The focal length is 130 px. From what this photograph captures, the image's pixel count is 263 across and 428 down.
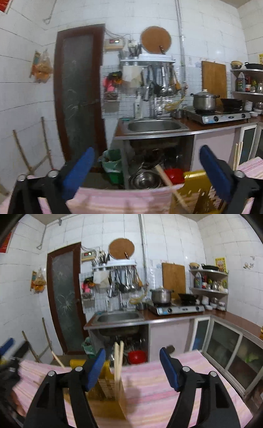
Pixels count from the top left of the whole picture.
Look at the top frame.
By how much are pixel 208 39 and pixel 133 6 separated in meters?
1.085

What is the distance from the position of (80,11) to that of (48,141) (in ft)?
5.798

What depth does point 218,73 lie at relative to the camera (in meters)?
1.410

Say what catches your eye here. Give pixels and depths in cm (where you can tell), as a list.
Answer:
- wooden handle [170, 185]: 19.3 cm
- yellow utensil holder [194, 213]

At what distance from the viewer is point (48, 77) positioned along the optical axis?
1368 mm

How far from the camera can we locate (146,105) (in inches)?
56.18

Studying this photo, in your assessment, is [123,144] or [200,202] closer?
[200,202]

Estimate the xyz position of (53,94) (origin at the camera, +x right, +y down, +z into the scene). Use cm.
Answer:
(-98.4, -16.5, 141.9)

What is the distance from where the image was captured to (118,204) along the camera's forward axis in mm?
293

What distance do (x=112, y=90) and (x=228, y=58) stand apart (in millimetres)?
1685

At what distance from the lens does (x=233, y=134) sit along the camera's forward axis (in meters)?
1.000

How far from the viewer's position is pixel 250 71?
3.797 feet

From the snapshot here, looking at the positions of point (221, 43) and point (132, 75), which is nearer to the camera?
point (132, 75)

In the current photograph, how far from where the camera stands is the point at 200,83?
4.732 ft

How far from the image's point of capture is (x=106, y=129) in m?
1.482

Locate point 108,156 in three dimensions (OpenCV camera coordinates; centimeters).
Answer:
(-26.4, 52.8, 132.4)

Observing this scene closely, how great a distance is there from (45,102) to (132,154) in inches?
49.85

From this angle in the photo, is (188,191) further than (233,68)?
No
